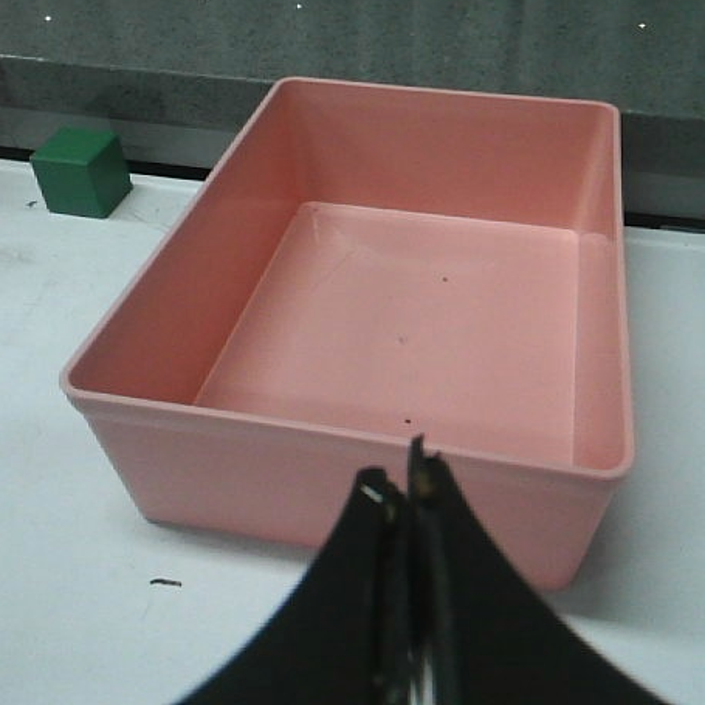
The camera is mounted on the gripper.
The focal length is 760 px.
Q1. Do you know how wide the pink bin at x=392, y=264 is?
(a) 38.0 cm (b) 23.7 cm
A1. (b) 23.7 cm

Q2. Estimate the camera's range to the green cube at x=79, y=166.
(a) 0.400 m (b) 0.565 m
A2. (b) 0.565 m

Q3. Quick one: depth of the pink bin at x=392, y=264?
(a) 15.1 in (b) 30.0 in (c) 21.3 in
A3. (c) 21.3 in

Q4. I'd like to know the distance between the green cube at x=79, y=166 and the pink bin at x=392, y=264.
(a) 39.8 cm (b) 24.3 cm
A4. (b) 24.3 cm

